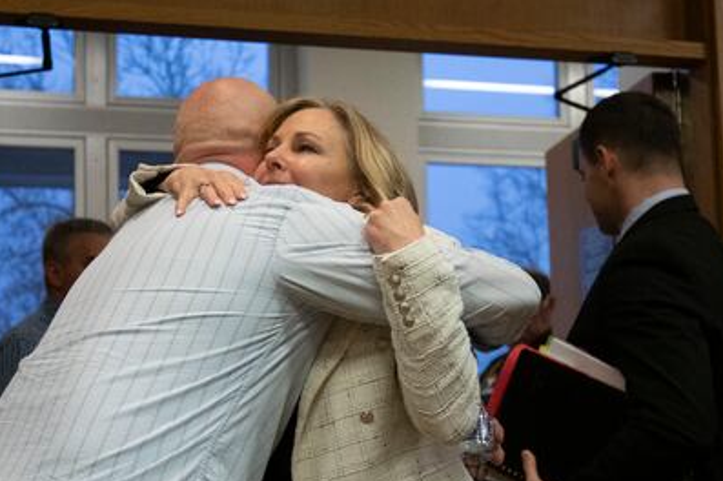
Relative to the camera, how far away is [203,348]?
143 centimetres

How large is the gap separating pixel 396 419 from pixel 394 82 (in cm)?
405

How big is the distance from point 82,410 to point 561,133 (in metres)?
4.95

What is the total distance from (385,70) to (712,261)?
3345 mm

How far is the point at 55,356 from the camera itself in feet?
4.75

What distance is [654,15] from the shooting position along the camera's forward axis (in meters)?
3.56

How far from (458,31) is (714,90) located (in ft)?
2.40

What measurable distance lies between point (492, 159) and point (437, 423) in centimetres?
447

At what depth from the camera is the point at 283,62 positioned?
218 inches

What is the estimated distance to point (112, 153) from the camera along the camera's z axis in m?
5.25

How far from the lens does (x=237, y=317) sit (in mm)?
1467

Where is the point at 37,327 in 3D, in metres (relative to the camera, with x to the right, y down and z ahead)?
(-0.88, 0.24, 3.43)

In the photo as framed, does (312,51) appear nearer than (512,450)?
No

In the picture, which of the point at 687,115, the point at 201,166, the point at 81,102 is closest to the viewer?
the point at 201,166

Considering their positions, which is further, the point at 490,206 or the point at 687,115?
the point at 490,206

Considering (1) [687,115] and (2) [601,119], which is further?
(1) [687,115]

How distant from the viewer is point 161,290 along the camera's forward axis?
1449 millimetres

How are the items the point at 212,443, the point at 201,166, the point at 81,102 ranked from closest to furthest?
the point at 212,443 → the point at 201,166 → the point at 81,102

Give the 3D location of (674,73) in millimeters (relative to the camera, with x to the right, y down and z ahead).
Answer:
(872, -464, 3606)

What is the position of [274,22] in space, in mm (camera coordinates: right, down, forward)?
(-218, -539, 3162)

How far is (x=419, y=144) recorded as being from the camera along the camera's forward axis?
227 inches

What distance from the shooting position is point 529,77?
20.3ft

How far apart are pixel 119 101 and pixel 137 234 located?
3874mm
